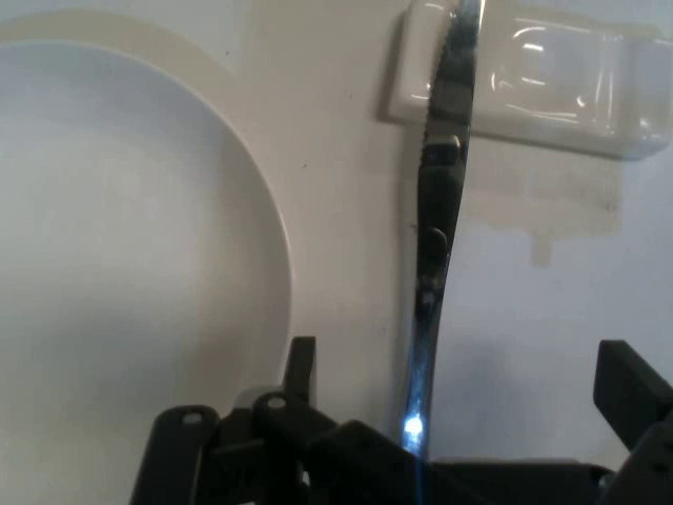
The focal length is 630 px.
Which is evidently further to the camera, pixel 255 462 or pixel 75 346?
pixel 75 346

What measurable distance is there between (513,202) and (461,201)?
2.2 cm

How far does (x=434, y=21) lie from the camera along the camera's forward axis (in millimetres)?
245

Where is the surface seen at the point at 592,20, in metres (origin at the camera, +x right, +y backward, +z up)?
(0.098, -0.247, 0.089)

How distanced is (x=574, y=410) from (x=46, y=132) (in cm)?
23.6

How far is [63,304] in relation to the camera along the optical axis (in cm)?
25.1

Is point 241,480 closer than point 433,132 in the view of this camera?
Yes

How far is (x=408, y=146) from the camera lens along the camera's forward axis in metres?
0.26

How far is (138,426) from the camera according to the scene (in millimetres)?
248

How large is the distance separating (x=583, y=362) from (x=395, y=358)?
0.244 ft

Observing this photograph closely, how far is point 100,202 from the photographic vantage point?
252mm

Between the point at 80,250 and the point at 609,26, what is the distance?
222mm

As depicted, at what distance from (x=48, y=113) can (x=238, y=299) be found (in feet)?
0.34

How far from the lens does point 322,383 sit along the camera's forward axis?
25.5 centimetres

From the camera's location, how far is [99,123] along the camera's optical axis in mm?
250

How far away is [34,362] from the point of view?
25.0 cm

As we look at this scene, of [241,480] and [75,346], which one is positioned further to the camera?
[75,346]

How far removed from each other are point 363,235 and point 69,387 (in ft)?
0.42

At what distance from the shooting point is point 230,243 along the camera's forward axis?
0.814ft

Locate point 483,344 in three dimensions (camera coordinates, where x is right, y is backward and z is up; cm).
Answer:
(5.8, -25.6, -3.7)

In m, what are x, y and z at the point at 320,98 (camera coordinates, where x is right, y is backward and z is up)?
(-0.007, -0.257, 0.062)
